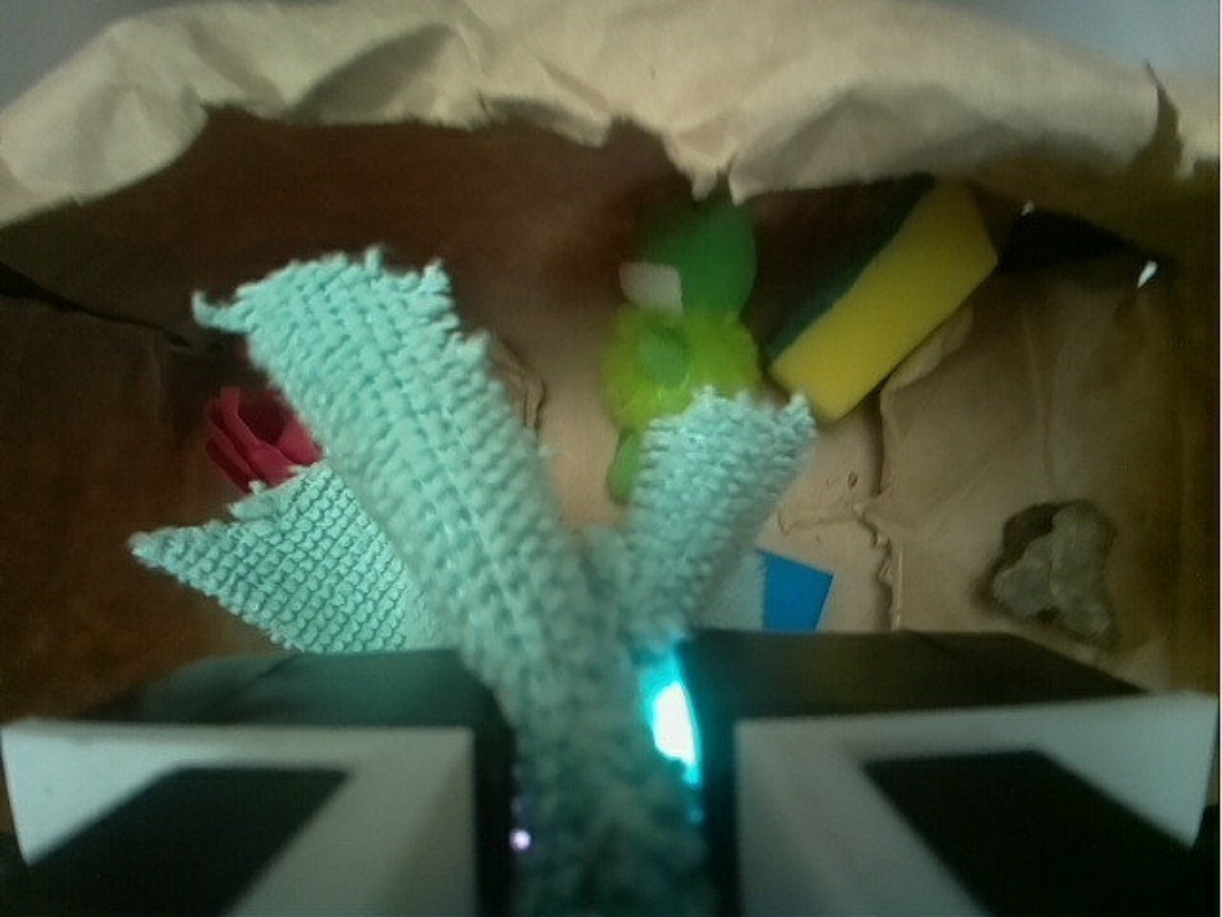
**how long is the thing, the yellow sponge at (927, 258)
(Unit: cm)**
Looks like 6.2 centimetres.

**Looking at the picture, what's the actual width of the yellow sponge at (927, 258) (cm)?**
2.7 centimetres

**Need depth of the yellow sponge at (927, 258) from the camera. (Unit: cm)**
It's 14.9 centimetres away.

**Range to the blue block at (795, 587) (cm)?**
17.7 centimetres.

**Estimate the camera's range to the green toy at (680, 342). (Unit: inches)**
That's 6.3 inches.

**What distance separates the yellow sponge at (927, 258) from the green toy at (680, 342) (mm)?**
It's about 63 millimetres.

